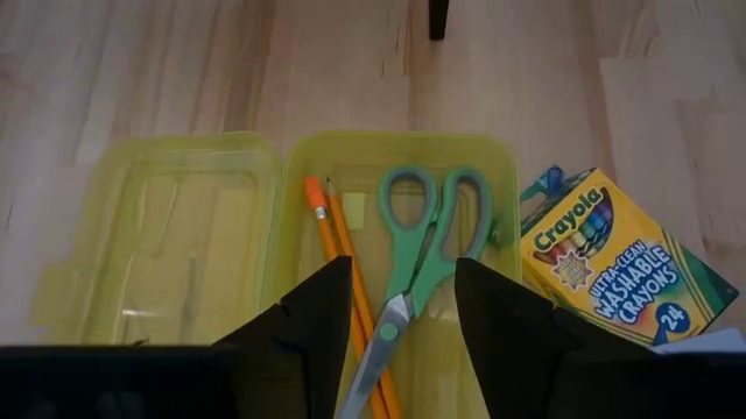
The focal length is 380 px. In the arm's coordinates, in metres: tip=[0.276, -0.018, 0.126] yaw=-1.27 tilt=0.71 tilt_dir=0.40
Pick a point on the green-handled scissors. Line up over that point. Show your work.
Green-handled scissors: pixel (415, 278)
Spot straight below the gripper: (411, 317)
Offset right in the image: about 0.004 m
Offset up in the image: about 0.023 m
Image right, in the arm's axes = (cos(yaw), sin(yaw)) = (cos(-1.27), sin(-1.27)) = (0.296, -0.955)
Image up, in the arm's axes = (-sin(yaw), cos(yaw)) = (0.955, 0.296)
Move = offset right * image right + offset up * image up = 0.004 * (0.296, -0.955) + 0.023 * (0.955, 0.296) = (0.023, 0.003) m
Target = tip + move = (0.276, -0.018) + (0.023, 0.003) = (0.299, -0.015) m
Distance to move = sqrt(0.023^2 + 0.003^2) = 0.023 m
Lined up already (within 0.02 m)? 0.023 >= 0.02, so no
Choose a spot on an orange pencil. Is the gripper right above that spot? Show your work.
Orange pencil: pixel (315, 193)
Spot straight below the gripper: (411, 317)
Offset right in the image: about -0.060 m
Offset up in the image: about 0.079 m
Image right, in the arm's axes = (cos(yaw), sin(yaw)) = (cos(-1.27), sin(-1.27)) = (0.296, -0.955)
Image up, in the arm's axes = (-sin(yaw), cos(yaw)) = (0.955, 0.296)
Move = offset right * image right + offset up * image up = -0.060 * (0.296, -0.955) + 0.079 * (0.955, 0.296) = (0.058, 0.081) m
Target = tip + move = (0.276, -0.018) + (0.058, 0.081) = (0.334, 0.063) m
Distance to move = sqrt(0.058^2 + 0.081^2) = 0.100 m
Lined up (within 0.02 m)? 0.100 >= 0.02, so no
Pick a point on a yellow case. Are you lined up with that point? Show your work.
Yellow case: pixel (198, 244)
Spot straight below the gripper: (411, 317)
Offset right in the image: about -0.141 m
Offset up in the image: about 0.049 m
Image right, in the arm's axes = (cos(yaw), sin(yaw)) = (cos(-1.27), sin(-1.27)) = (0.296, -0.955)
Image up, in the arm's axes = (-sin(yaw), cos(yaw)) = (0.955, 0.296)
Move = offset right * image right + offset up * image up = -0.141 * (0.296, -0.955) + 0.049 * (0.955, 0.296) = (0.005, 0.149) m
Target = tip + move = (0.276, -0.018) + (0.005, 0.149) = (0.281, 0.131) m
Distance to move = sqrt(0.005^2 + 0.149^2) = 0.149 m
Lined up (within 0.02 m)? 0.149 >= 0.02, so no
